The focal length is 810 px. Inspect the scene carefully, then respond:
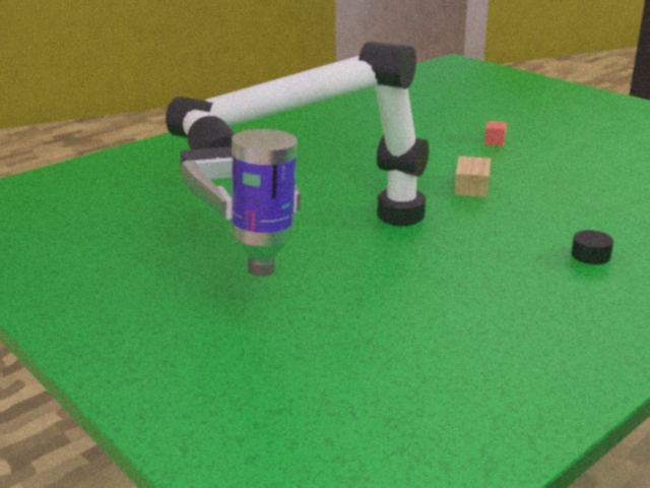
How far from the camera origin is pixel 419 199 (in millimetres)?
1186

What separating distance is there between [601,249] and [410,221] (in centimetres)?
26.9

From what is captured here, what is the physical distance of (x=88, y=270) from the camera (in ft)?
3.55

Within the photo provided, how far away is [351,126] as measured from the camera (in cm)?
157.5

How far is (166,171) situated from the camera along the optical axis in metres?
1.39

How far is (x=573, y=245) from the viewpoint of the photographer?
1094mm

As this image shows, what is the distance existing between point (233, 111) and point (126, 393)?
16.00 inches

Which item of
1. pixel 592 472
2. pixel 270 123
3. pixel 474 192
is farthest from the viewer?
pixel 592 472

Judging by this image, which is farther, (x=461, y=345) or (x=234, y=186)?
(x=461, y=345)

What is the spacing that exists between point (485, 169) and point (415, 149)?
195 mm

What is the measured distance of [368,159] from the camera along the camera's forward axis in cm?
142.3

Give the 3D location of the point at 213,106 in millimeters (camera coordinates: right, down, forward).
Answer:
(-147, -182, 1068)

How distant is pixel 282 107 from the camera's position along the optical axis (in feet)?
3.49

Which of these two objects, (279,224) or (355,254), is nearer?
(279,224)

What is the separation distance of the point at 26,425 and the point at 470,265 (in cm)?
135.8

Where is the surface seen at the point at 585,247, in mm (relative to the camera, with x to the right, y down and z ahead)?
(346, 5, 1072)

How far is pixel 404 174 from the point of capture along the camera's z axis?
116.1 cm
